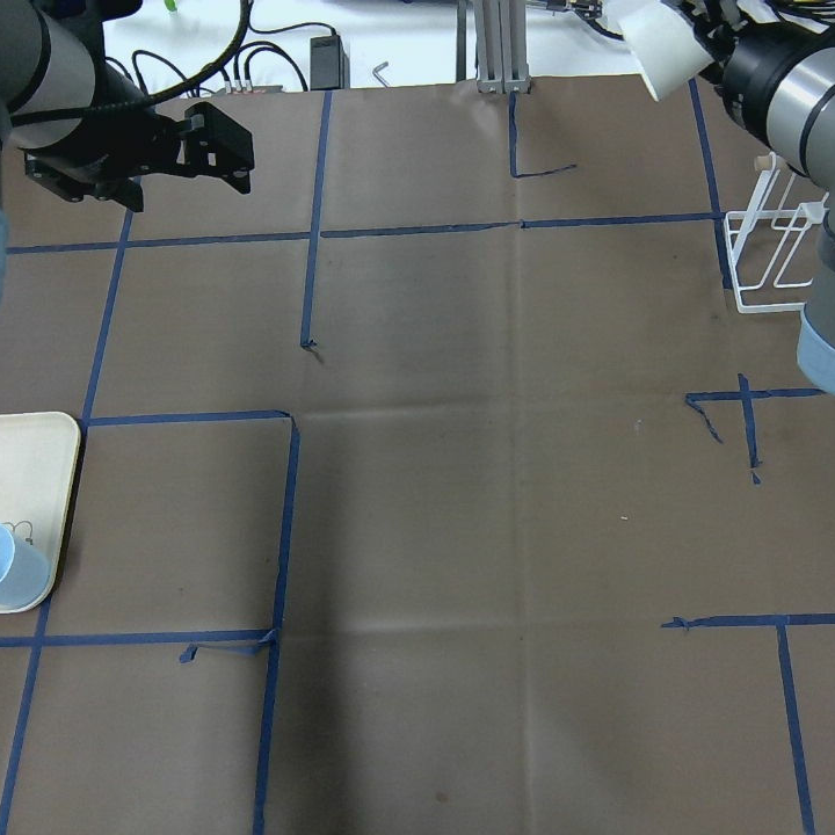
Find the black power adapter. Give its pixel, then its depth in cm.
(329, 67), 119.3 cm
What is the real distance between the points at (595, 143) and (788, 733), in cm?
71.5
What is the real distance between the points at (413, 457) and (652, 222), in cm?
40.6
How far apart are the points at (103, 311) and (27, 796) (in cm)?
52.3
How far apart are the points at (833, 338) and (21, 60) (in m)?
0.49
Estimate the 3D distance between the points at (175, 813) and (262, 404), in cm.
41.1
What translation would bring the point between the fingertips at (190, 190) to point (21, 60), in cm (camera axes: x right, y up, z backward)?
-0.1, 0.4, 22.8
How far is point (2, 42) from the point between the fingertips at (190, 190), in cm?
24.3
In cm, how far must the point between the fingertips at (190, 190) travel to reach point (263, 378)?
29.8
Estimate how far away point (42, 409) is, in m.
0.91
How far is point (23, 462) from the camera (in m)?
0.89
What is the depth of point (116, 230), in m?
1.01
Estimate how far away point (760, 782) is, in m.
0.72
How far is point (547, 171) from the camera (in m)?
1.01
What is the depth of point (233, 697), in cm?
77.5
